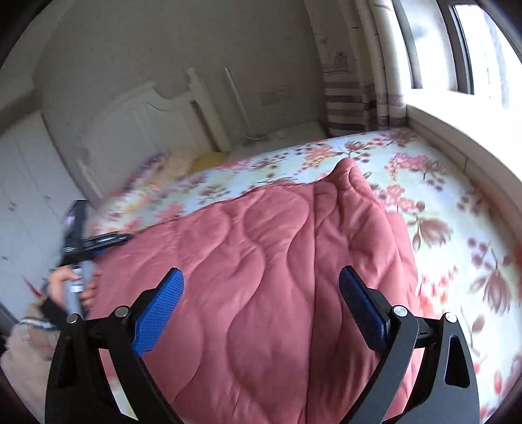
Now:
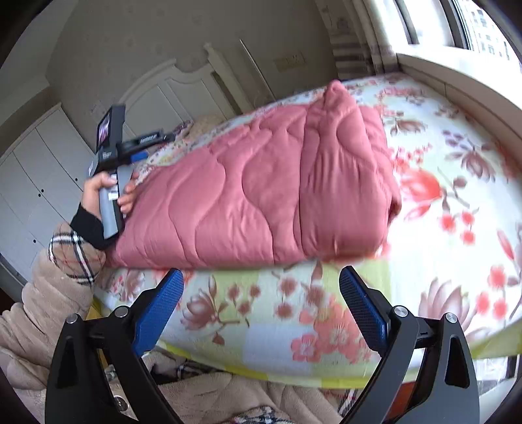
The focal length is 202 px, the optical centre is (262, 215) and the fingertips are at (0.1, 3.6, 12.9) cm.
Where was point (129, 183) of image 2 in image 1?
[91, 280]
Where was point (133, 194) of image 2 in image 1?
[95, 288]
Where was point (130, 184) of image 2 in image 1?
[91, 281]
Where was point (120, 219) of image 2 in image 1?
[82, 311]
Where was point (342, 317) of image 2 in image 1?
out of view
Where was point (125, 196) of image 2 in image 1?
[88, 291]
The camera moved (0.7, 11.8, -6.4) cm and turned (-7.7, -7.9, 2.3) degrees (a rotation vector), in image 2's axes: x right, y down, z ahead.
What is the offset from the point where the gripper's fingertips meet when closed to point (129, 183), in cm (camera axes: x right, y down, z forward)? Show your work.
Same point in image 1: (91, 280)
Lens distortion: too large to triangulate
Depth ≈ 26.7 cm
Right of the camera ≈ -21.1 cm
Down from the camera ≈ -5.1 cm
From the fingertips = (right, down, depth) - fingertips = (-21.1, -5.1, 26.7) - (0.1, 3.6, 12.9) = (-21.2, -8.7, 13.8) cm
Between the fingers? no
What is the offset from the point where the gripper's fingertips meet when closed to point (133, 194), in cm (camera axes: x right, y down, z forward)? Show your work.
Same point in image 1: (95, 288)
Lens distortion: too large to triangulate
Depth ≈ 27.9 cm
Right of the camera ≈ -20.9 cm
Down from the camera ≈ -3.4 cm
From the fingertips = (right, down, depth) - fingertips = (-20.9, -3.4, 27.9) - (0.1, 3.6, 12.9) = (-21.0, -7.0, 15.0) cm
Between the fingers? no
